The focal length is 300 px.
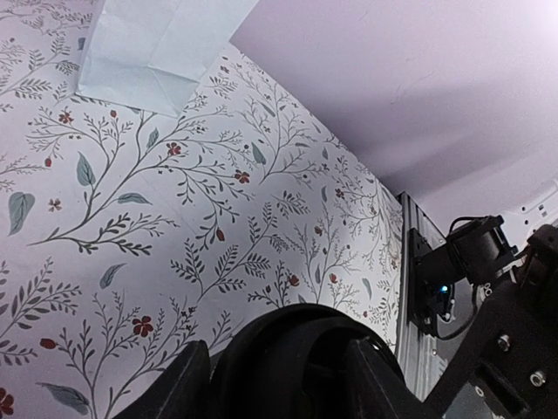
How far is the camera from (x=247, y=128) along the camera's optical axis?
0.36 meters

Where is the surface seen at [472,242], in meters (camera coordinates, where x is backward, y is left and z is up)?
(-0.328, -0.254, -0.048)

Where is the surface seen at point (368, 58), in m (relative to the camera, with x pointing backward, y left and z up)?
(-0.467, -0.162, 0.258)

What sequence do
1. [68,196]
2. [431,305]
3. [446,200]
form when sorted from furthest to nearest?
[446,200]
[431,305]
[68,196]

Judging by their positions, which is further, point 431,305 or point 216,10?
point 431,305

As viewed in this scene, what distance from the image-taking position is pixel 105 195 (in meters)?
0.20

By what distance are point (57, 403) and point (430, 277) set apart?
449 mm

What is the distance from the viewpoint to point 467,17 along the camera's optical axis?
364 mm

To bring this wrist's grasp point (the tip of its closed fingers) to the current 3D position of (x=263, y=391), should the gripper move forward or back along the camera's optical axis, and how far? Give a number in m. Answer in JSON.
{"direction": "back", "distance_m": 0.018}

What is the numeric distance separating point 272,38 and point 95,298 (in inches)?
19.90

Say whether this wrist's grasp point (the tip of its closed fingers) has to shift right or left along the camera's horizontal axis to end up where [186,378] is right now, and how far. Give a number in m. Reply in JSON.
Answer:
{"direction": "left", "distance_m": 0.025}

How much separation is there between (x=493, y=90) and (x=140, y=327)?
0.63 m

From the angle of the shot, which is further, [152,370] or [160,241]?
[160,241]

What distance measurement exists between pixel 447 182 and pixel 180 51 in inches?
22.63

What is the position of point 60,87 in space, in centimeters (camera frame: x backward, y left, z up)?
(-21.2, 20.2, 11.0)

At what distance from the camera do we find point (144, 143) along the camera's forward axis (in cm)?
24.5

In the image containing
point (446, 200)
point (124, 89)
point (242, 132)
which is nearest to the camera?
point (124, 89)

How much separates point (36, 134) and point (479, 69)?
0.63 m

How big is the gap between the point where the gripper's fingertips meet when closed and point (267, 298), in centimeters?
14.8

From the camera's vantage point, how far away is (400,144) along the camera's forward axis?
545 millimetres

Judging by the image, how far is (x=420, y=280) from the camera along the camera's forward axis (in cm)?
39.6

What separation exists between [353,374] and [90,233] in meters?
0.18

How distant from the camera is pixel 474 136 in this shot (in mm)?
491

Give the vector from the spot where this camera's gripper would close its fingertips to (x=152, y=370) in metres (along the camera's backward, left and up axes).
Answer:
(-0.059, 0.077, -0.050)

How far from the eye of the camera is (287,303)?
24.8 cm

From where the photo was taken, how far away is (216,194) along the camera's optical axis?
10.52 inches

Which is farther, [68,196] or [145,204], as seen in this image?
[145,204]
